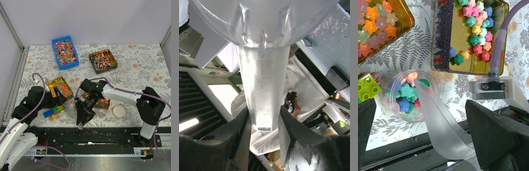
How far are the tips of the gripper jaws from the gold tin located at <441, 36>, in centimetres?
18.9 cm
